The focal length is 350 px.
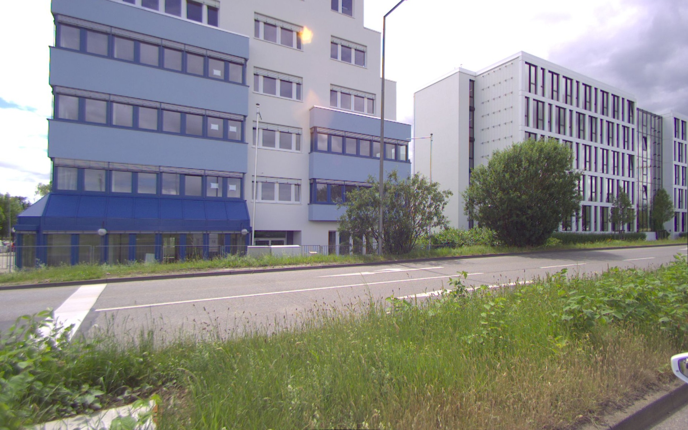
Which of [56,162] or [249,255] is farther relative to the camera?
[56,162]

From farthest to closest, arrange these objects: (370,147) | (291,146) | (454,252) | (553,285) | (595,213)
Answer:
(595,213) > (370,147) > (291,146) > (454,252) > (553,285)

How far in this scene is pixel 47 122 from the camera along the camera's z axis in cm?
1825

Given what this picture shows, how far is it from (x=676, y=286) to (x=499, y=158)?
15.0m

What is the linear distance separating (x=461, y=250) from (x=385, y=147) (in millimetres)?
16263

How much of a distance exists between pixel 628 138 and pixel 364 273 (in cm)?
5566

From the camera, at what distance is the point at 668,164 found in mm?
54604

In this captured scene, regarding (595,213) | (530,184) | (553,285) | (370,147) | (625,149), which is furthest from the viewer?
(625,149)

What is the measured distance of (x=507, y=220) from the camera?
1919cm

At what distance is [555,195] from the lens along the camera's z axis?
62.5 ft

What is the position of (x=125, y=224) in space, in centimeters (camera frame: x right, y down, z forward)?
(-1185, 33, 1888)

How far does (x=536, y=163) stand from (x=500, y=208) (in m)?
2.73

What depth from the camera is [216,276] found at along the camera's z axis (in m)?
9.43

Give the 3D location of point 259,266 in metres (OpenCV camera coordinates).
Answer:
(-2.68, 1.43, 10.83)

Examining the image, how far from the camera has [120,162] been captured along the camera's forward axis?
19.9 meters

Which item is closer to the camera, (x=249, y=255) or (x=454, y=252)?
(x=249, y=255)

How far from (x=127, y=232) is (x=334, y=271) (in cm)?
1430

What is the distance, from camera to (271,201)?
24999 mm

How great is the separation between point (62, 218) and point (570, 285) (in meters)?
21.6

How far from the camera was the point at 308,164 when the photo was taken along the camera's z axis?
26.1 meters

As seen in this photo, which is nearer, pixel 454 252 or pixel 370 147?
pixel 454 252

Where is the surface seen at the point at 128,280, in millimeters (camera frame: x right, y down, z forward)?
(-5449, 1520, 8823)

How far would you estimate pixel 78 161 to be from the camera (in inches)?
748
